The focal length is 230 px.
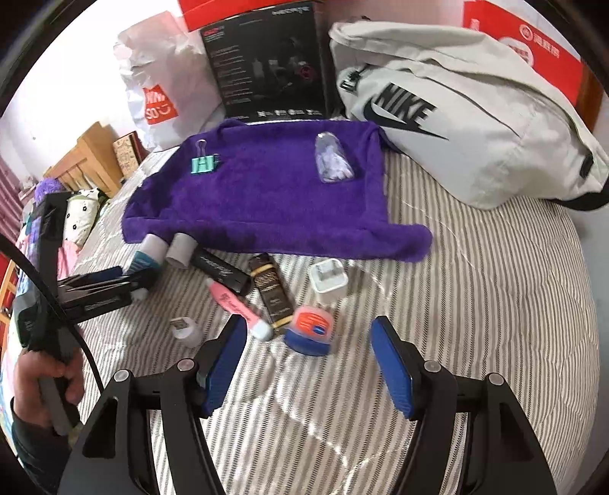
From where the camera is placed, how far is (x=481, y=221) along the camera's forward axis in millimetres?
223

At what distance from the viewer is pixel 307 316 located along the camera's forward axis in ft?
0.57

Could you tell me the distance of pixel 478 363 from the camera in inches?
5.83

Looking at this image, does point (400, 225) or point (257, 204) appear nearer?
point (400, 225)

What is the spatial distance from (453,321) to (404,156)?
236mm

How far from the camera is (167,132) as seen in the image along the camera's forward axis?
1.198 ft

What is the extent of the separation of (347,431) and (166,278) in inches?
9.51

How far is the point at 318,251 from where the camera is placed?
0.21 m

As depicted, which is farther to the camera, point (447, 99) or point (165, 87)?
point (165, 87)

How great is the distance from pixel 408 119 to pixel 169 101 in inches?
15.61

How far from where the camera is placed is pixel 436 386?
0.200ft

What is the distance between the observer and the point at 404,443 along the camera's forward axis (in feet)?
0.42

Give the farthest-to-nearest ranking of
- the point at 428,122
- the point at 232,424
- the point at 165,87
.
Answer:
the point at 165,87
the point at 428,122
the point at 232,424

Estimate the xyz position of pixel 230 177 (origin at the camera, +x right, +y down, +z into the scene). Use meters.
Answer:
(-0.113, -0.116, 0.305)

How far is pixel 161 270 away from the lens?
243 millimetres

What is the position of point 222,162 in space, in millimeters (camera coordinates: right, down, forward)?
(-138, -152, 330)

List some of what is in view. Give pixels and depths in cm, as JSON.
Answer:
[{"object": "small white USB adapter", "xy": [185, 328], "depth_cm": 17.6}, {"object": "grey Nike bag", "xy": [476, 126], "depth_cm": 16.0}, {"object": "white charger", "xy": [327, 282], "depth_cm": 18.1}, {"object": "black box", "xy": [267, 65], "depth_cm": 29.1}]

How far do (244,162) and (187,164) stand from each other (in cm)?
11.6
